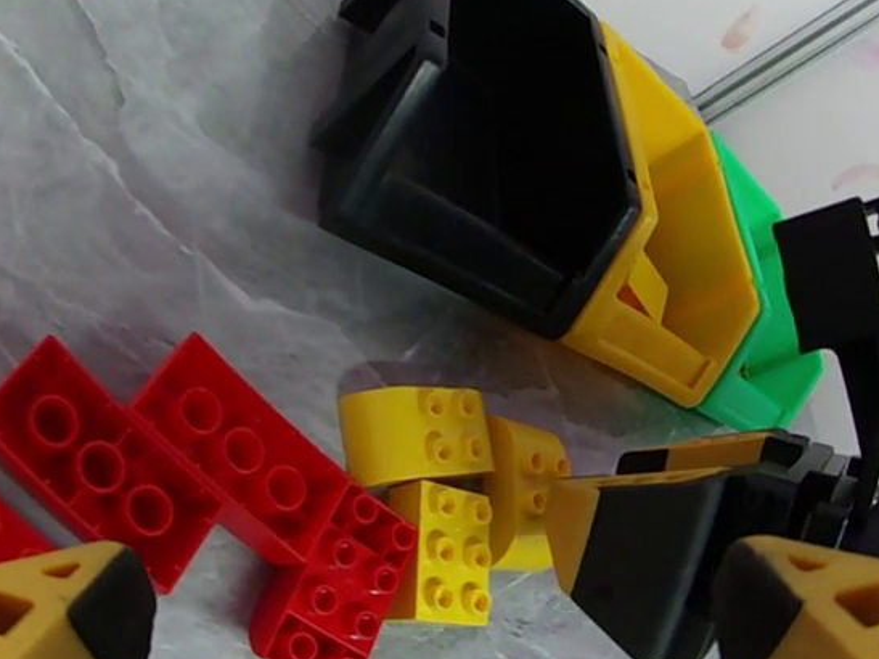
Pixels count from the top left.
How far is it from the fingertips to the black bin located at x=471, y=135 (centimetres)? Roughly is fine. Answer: 29 centimetres
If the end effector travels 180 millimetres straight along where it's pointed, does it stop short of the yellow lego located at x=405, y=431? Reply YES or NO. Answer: NO
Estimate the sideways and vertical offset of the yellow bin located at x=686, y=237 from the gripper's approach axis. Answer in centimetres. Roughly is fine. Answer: 15 centimetres right, 9 centimetres down
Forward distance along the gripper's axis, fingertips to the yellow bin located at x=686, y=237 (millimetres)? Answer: 293 millimetres
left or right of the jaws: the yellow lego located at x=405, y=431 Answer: Left
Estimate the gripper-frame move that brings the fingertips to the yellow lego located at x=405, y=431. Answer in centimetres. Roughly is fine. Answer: 1 centimetre left, 7 centimetres down, 11 centimetres forward
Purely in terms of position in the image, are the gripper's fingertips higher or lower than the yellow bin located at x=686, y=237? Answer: Lower
